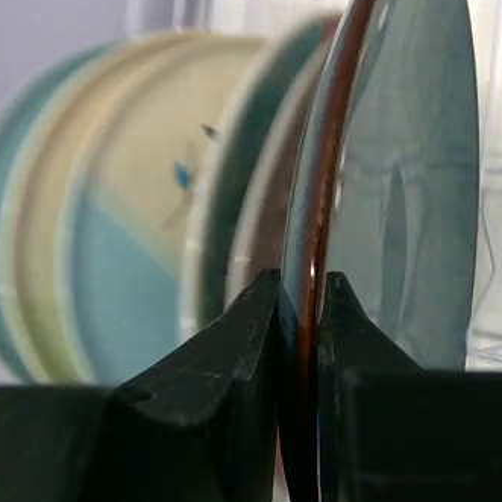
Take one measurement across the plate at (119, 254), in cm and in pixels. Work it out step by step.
Real size: about 14.4 cm
Edges: (92, 372), (186, 44)
Size in the image = sqrt((186 - 92)^2 + (372 - 44)^2) = 341 px
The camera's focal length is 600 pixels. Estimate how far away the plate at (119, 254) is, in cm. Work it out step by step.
Depth = focal length * real size / size in the image = 600 * 14.4 / 341 = 25.3 cm
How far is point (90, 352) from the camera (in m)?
0.237
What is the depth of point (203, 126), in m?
0.272
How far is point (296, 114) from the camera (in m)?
0.187
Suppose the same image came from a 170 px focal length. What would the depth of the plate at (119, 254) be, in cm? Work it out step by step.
Depth = focal length * real size / size in the image = 170 * 14.4 / 341 = 7.2 cm
